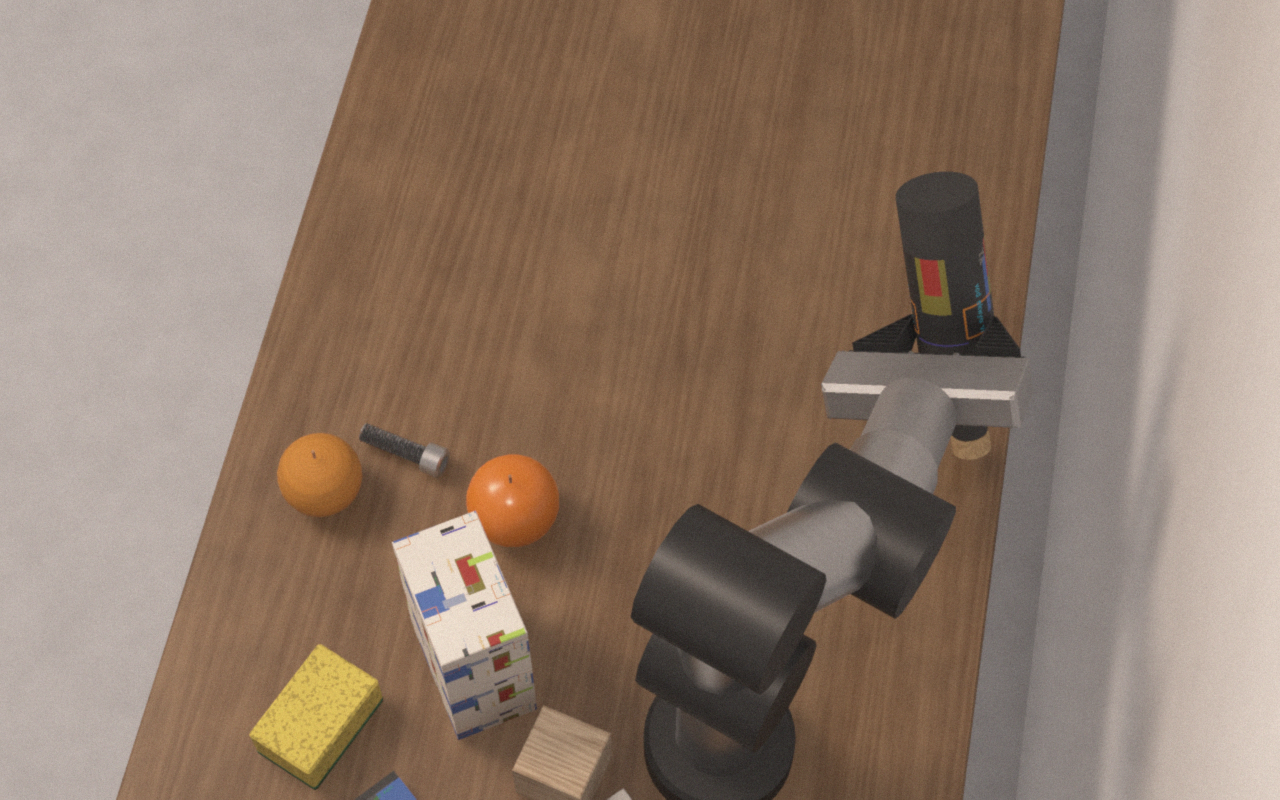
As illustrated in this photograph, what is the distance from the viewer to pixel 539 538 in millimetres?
1661

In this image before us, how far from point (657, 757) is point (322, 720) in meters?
0.245

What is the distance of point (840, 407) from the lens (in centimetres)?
157.4

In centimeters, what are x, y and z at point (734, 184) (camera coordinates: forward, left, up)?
(184.3, -8.1, 18.4)

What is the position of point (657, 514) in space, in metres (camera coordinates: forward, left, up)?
(1.696, -0.014, -0.090)

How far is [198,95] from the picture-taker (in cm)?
271.6

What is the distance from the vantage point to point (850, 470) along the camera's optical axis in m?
1.424

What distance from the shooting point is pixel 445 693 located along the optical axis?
154.9cm

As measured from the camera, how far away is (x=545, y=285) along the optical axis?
1796mm

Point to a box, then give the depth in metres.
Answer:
[467, 624], 1.488 metres

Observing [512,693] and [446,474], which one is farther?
[446,474]

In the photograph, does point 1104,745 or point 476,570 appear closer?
point 476,570

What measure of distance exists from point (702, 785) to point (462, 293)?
47.6 cm

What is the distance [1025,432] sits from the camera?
248.9 cm

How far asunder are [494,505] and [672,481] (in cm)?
15.7

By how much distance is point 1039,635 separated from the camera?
91.54 inches

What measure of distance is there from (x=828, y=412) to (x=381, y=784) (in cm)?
42.5

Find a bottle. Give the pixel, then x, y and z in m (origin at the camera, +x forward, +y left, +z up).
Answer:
[947,275], at (1.573, -0.224, 0.091)

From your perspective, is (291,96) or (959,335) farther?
(291,96)
